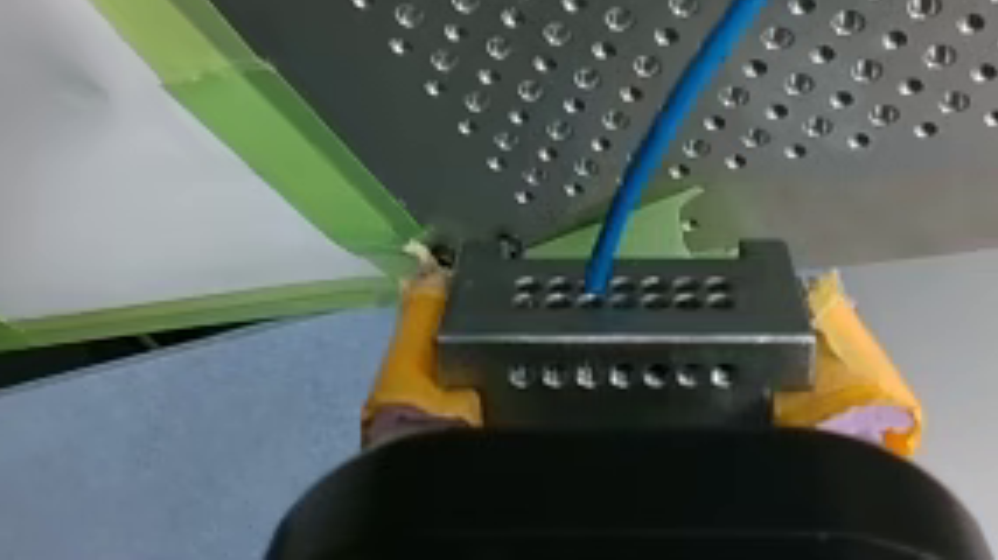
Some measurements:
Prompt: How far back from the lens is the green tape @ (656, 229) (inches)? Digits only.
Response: 15

